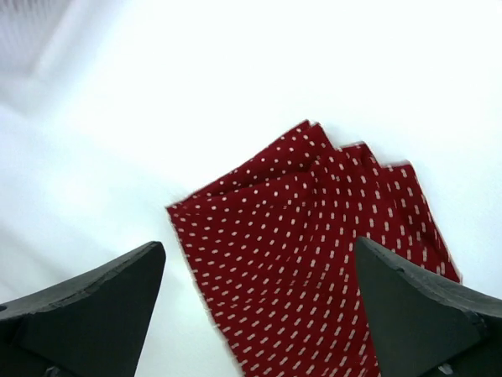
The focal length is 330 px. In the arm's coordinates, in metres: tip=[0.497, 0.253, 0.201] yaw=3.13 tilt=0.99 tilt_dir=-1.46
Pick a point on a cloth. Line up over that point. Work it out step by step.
Cloth: at (269, 233)
Where the gripper would land: (297, 242)
Error right in the image ≈ -0.025 m
Error up in the image ≈ 0.010 m
Image right, in the arm's axes = (cos(yaw), sin(yaw)) = (cos(3.13), sin(3.13)) = (-1.000, 0.012)
Image up, in the arm's axes = (-sin(yaw), cos(yaw)) = (-0.012, -1.000)
Move = error right × image right + error up × image up = -0.025 × (-1.000, 0.012) + 0.010 × (-0.012, -1.000) = (0.025, -0.010) m
Goal = tip + move = (0.497, 0.253) + (0.025, -0.010) = (0.522, 0.243) m
Distance to move = √(0.025² + (-0.010)²) = 0.027 m
Already lined up (within 0.02 m)? 0.027 ≥ 0.02, so no
